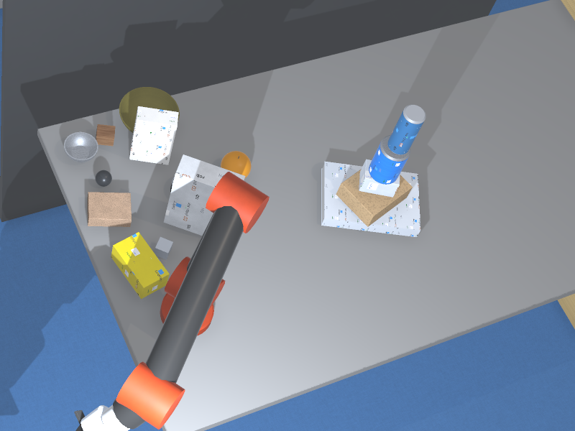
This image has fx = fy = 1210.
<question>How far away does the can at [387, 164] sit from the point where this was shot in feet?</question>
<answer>9.2 feet</answer>
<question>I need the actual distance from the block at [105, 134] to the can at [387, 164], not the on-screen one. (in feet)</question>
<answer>2.2 feet</answer>
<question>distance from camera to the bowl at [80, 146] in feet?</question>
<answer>9.6 feet</answer>
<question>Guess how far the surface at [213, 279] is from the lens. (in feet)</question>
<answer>7.9 feet</answer>
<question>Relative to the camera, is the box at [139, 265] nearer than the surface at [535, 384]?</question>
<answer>yes</answer>
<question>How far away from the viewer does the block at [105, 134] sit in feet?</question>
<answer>9.5 feet</answer>
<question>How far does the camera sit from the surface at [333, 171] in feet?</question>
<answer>9.9 feet</answer>
